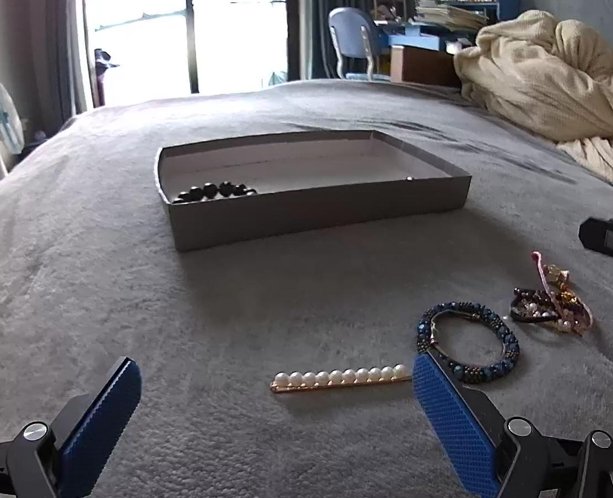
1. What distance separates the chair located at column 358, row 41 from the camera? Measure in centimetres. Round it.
138 centimeters
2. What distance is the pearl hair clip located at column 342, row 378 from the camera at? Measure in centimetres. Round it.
13 centimeters
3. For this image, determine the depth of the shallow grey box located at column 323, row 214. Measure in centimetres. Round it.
26 centimeters
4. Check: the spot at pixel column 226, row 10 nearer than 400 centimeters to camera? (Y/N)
Y
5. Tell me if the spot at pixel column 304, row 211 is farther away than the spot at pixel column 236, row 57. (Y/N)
N
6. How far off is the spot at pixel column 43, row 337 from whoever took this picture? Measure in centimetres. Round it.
14 centimeters
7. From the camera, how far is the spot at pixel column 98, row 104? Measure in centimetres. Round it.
222 centimeters
